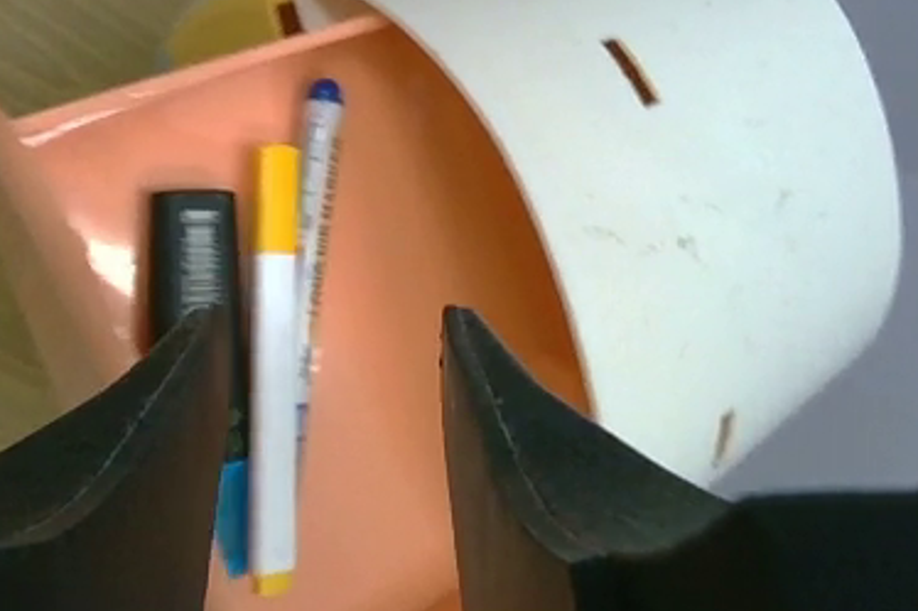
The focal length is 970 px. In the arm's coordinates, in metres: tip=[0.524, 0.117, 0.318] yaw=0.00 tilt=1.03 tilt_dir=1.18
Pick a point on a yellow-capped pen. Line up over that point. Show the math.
Yellow-capped pen: at (276, 295)
Spot straight below the gripper: (109, 299)
Gap right in the image: about 0.039 m
Gap up in the image: about 0.000 m
Image right, in the arm's axes = (cos(yaw), sin(yaw)) = (cos(0.00), sin(0.00)) = (1.000, 0.000)
Image up, in the arm's axes = (-sin(yaw), cos(yaw)) = (0.000, 1.000)
Move = gap right * image right + gap up * image up = 0.039 * (1.000, 0.000) + 0.000 * (0.000, 1.000) = (0.039, 0.000) m
New position = tip + move = (0.524, 0.117) + (0.039, 0.000) = (0.563, 0.117) m
Length of the move = sqrt(0.039^2 + 0.000^2) = 0.039 m
Lined up before moving (within 0.02 m)? 0.039 >= 0.02, so no
